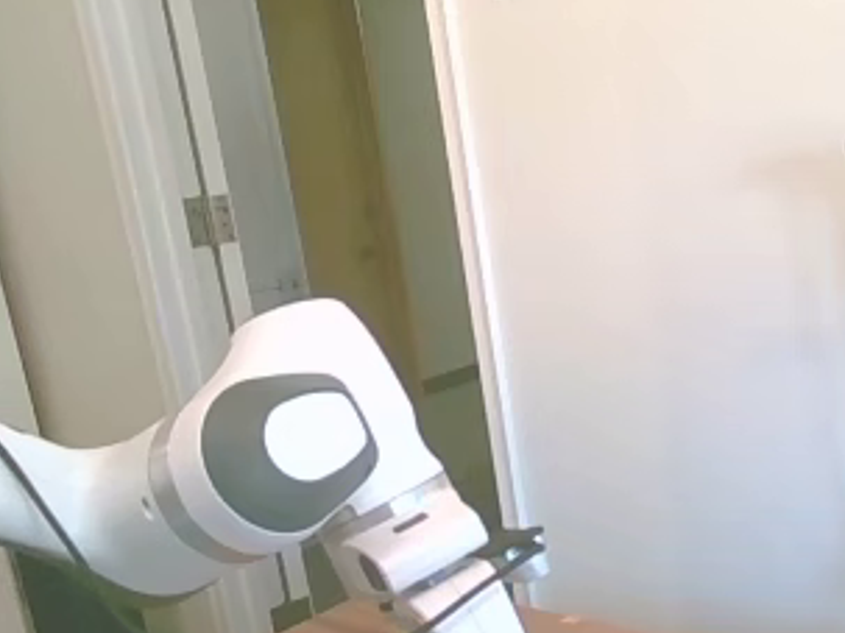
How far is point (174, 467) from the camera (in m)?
0.57
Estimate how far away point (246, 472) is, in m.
0.55
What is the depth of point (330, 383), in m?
0.61
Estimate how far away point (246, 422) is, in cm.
55.8
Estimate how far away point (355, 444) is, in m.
0.60
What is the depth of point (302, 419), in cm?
58.0
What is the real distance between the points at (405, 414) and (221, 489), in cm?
14.3
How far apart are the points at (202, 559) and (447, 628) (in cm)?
13.8
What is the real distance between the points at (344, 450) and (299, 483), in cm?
3.8
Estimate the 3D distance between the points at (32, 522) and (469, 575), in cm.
23.4
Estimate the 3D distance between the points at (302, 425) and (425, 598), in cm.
11.5
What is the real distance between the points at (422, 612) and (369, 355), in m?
0.16
